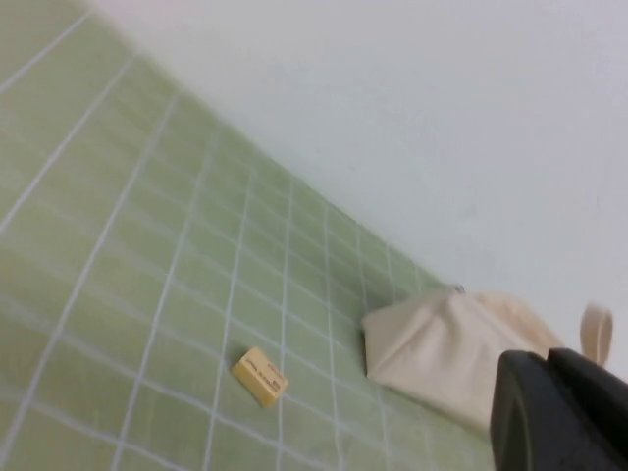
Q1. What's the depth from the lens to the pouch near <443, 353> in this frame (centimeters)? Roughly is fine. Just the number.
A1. 46

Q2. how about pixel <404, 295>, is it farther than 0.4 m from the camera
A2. yes

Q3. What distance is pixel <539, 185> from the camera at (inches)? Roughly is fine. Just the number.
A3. 25

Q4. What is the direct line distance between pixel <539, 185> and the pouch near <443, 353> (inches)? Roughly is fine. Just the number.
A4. 11

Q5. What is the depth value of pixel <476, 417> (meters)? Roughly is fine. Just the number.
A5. 0.49

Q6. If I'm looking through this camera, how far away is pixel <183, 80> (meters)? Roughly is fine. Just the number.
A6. 0.57

